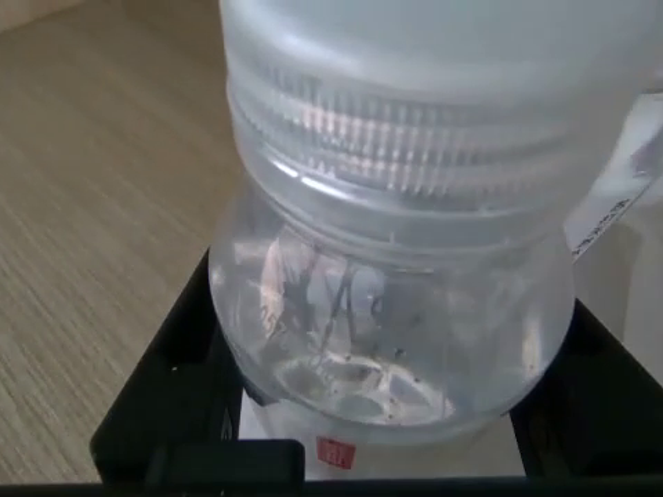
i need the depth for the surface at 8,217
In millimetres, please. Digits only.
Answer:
274
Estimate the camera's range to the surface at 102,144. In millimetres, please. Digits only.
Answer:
318
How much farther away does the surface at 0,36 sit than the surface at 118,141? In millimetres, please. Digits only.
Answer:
59
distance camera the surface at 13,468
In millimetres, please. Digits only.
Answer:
198
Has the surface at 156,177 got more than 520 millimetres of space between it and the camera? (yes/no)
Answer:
No.
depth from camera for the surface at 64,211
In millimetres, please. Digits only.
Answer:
281
